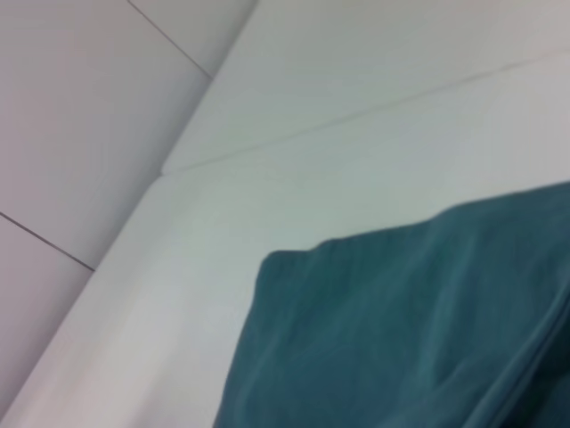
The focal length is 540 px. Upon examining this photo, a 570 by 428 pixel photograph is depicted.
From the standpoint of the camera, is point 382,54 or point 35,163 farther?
point 35,163

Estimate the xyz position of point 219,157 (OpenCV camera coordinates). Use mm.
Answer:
(-92, -77, 704)

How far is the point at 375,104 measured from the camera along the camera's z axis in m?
0.492

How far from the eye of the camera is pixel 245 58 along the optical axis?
87.7 centimetres

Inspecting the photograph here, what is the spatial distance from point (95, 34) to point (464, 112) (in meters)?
0.653

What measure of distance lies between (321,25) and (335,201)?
13.91 inches

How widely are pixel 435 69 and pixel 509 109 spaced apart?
0.109 metres

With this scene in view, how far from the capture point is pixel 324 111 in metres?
0.559

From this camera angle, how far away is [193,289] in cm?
54.1

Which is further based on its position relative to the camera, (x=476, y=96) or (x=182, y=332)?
(x=182, y=332)

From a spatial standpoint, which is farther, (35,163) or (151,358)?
(35,163)

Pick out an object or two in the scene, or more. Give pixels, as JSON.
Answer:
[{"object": "shirt", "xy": [401, 331]}]

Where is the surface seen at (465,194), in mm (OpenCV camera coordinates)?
(111, -14, 345)

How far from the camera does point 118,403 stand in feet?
1.691

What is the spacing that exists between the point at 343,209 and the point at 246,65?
0.490m

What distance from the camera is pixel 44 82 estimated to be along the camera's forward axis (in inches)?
31.43

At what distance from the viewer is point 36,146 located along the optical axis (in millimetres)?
794

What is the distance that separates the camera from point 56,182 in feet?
2.661
